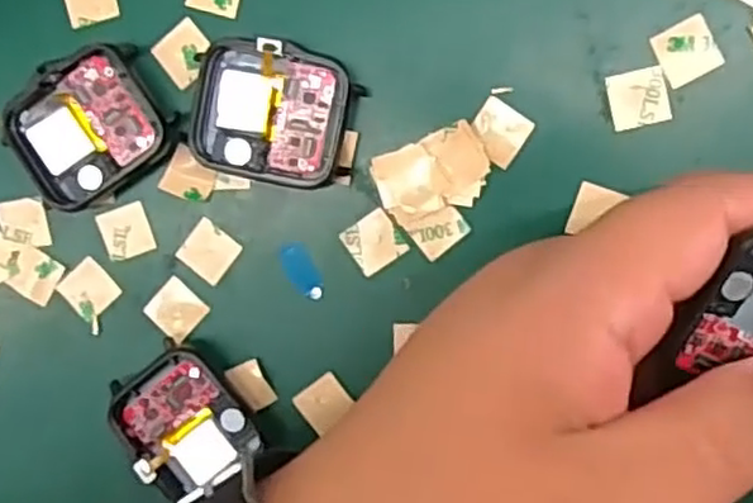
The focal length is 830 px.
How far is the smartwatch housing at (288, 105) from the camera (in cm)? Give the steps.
Edge pixels: (196, 91), (346, 131)
Physical size ≈ 4.4 cm
Apparent size = sqrt((346 - 196)^2 + (131 - 91)^2) = 155 px
Depth = focal length * physical size / apparent size = 830 * 4.4 / 155 = 23.6 cm
